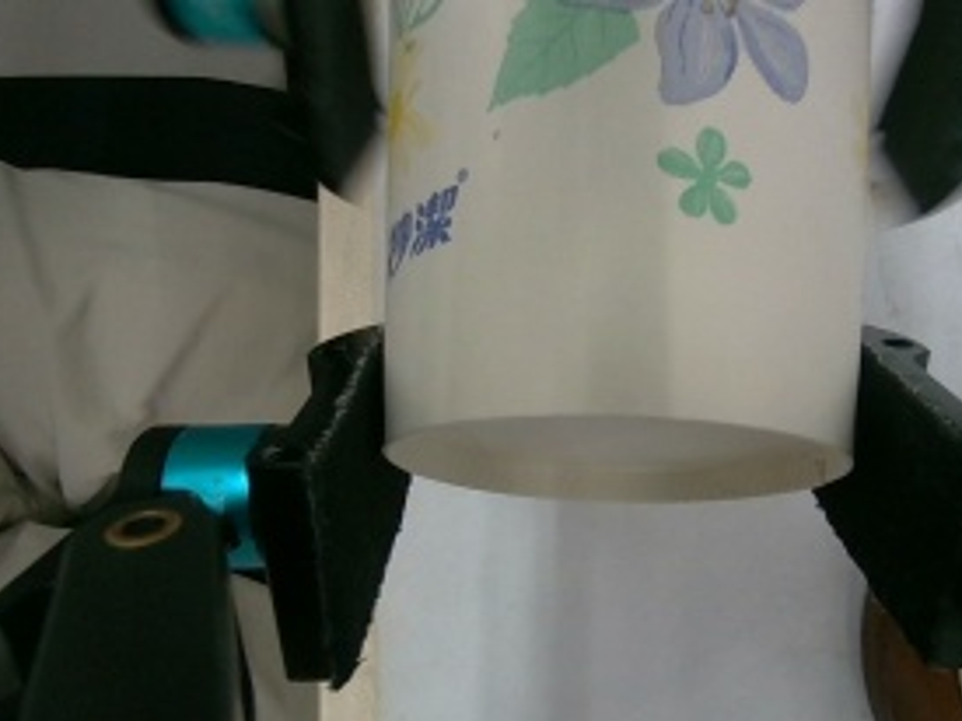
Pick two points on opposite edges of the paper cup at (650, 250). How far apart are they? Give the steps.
Real size ≈ 4.8 cm
Edges: (390, 250), (865, 250)
Size in pixels = 865 − 390 = 475 px
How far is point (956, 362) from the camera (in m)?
0.207
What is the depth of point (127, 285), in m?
0.354
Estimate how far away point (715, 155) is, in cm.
6.4
